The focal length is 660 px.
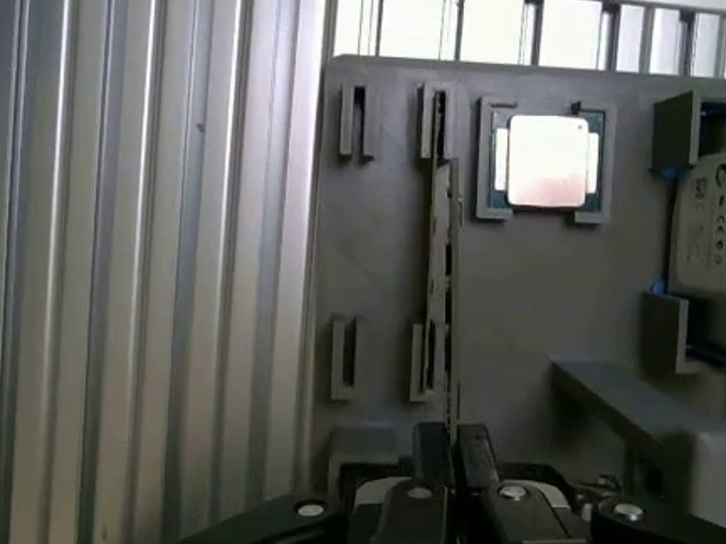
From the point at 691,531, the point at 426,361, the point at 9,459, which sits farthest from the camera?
the point at 9,459

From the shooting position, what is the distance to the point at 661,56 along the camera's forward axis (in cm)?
32.2

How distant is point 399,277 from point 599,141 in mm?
115

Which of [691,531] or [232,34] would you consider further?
[232,34]

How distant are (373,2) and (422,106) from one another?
0.070 metres

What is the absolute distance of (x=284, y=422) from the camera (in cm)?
33.0

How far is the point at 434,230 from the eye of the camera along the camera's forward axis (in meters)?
0.315

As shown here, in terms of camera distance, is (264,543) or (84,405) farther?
(84,405)

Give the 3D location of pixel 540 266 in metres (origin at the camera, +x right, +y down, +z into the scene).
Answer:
(0.087, -0.003, 0.319)

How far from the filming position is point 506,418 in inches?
12.76

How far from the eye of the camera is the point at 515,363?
0.322 m

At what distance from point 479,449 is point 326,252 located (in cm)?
19.6

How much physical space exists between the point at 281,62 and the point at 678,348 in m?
0.226

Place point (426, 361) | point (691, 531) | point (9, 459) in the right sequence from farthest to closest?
point (9, 459), point (426, 361), point (691, 531)

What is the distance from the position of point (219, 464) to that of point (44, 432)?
0.085 metres

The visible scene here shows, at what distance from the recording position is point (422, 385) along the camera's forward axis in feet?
1.001

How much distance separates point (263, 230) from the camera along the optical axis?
0.323 m

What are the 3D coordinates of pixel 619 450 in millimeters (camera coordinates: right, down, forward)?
(129, 90, 327)

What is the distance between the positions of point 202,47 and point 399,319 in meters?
0.162

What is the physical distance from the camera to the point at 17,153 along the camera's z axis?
1.040 ft

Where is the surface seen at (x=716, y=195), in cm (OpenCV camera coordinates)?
(15.2, -3.3, 27.5)

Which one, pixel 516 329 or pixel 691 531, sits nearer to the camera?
pixel 691 531

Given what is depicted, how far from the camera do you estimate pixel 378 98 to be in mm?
311
